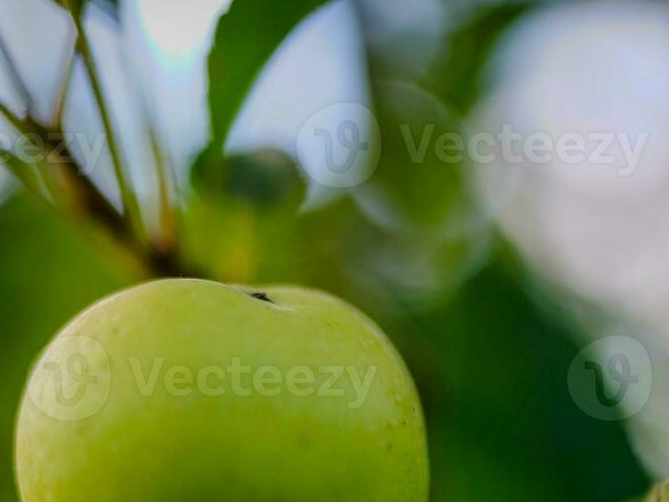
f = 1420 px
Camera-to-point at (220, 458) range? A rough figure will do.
Approx. 16 cm
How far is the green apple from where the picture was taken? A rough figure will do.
Approx. 16 cm
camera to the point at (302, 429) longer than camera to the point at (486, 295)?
Nope
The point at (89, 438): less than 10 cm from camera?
Nope
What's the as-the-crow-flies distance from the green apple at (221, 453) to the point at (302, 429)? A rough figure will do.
Approx. 1 cm
